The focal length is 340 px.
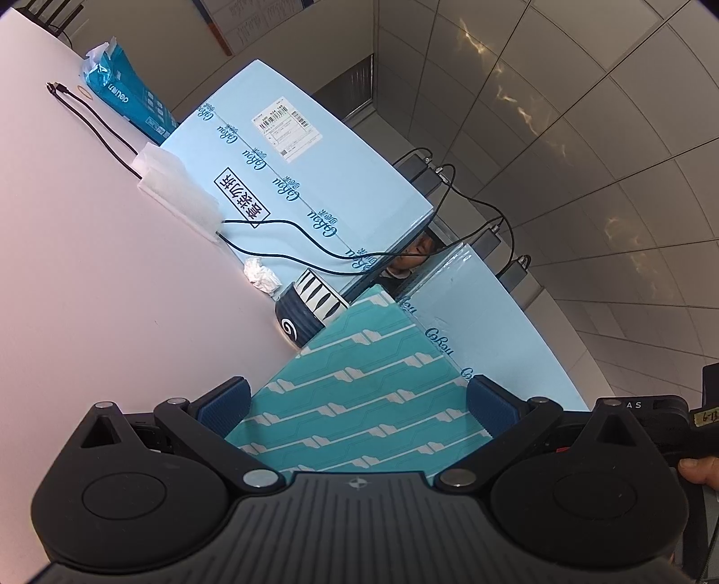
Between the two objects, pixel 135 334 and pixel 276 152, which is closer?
pixel 135 334

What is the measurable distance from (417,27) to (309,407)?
308.4 cm

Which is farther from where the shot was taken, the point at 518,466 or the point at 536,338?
the point at 536,338

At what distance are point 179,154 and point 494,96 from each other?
8.414 feet

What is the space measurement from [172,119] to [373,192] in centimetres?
56.9

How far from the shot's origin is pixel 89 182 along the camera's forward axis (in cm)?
22.0

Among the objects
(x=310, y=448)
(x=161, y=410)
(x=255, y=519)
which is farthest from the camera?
(x=310, y=448)

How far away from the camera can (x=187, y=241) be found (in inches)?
14.07

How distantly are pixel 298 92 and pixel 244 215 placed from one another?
24.8 centimetres

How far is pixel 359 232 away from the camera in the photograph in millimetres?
500

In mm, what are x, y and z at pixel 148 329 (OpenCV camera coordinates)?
(-132, 17, 181)

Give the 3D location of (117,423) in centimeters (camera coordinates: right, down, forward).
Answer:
(-6.7, 3.4, 7.1)

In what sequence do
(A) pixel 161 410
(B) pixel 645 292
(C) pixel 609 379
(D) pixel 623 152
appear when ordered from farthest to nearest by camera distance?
(C) pixel 609 379, (B) pixel 645 292, (D) pixel 623 152, (A) pixel 161 410

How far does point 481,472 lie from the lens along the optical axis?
62 millimetres

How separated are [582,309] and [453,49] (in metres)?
3.233

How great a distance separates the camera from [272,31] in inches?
71.05

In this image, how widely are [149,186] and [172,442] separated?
0.380m

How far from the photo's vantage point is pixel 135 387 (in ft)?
0.450

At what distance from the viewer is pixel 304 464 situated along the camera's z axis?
0.151 metres

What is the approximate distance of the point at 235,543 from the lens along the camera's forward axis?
1.66 inches

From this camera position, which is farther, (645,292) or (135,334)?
(645,292)

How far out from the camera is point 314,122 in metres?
0.512

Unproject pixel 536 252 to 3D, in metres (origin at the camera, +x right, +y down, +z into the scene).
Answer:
(2.128, -0.584, 3.627)
